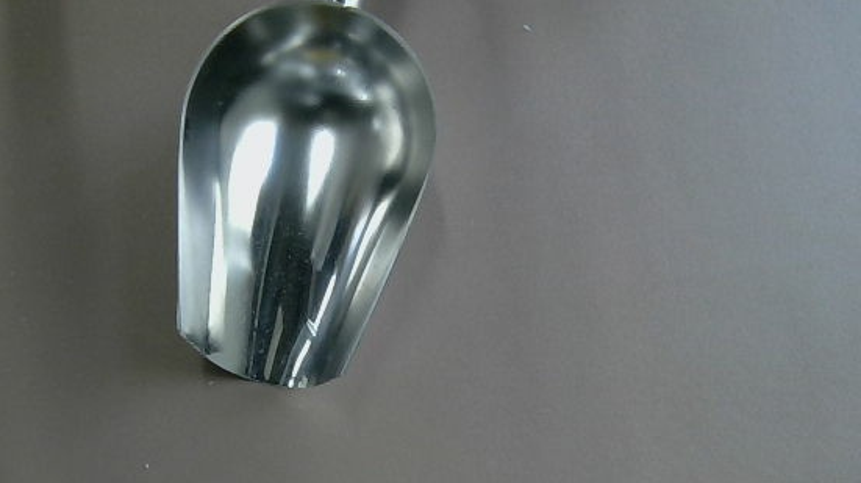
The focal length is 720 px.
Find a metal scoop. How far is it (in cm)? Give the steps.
Pixel: (299, 199)
Endpoints: (178, 159), (427, 174)
Size in the image = √((427 − 178)² + (174 − 159)²) = 249 px
Physical size ≈ 9.5 cm
Distance from the camera = focal length × physical size ÷ size in the image = 720 × 9.5 ÷ 249 = 27.5 cm
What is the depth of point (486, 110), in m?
0.31
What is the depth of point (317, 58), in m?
0.28
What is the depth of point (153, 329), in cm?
30.8
